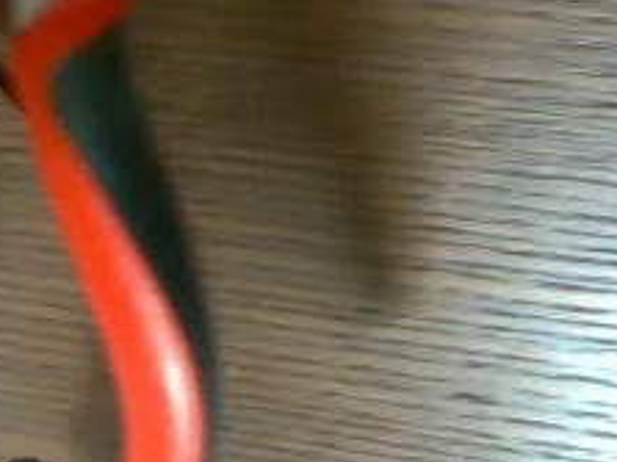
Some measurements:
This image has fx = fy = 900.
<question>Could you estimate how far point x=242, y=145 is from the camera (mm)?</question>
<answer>Around 99 mm.</answer>
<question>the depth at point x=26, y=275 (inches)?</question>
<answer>Depth: 4.4 in.</answer>
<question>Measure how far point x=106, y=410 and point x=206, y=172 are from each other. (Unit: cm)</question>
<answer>Approximately 4.1 cm.</answer>
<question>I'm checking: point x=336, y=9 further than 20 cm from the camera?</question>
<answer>no</answer>
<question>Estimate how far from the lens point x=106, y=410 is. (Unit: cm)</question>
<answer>Its depth is about 12.3 cm.</answer>
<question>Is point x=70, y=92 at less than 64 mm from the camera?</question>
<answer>no</answer>
